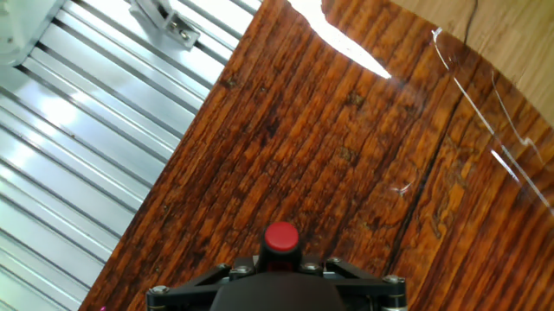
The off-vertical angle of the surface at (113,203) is 89 degrees.
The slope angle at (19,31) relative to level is 41 degrees.
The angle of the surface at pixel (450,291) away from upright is 90 degrees.
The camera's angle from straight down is 2 degrees.
